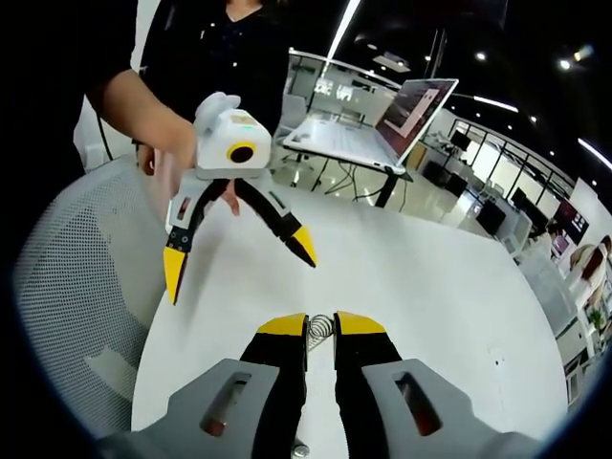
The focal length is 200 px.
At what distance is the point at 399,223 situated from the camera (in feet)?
1.733

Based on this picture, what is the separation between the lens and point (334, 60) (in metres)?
3.785

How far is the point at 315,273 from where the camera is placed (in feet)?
1.044

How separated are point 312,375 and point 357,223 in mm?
348

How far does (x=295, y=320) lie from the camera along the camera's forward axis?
9.8 cm

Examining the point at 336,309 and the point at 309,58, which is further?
the point at 309,58

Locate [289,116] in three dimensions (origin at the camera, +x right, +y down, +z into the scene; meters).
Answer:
(-0.253, -1.143, 1.860)

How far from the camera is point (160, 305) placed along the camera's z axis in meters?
0.192

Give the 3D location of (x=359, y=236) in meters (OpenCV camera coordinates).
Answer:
(0.097, 0.020, 0.427)

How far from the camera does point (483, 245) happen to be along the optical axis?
2.025 feet

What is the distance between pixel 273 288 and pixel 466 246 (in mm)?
648

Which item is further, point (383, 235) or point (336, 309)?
point (383, 235)

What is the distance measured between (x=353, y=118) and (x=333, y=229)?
491.2cm

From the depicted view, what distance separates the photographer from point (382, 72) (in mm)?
3866

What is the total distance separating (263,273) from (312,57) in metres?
5.520

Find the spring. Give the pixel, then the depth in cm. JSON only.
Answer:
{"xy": [317, 328], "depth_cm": 11.5}

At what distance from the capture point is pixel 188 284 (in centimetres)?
23.4

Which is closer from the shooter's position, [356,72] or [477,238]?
[477,238]
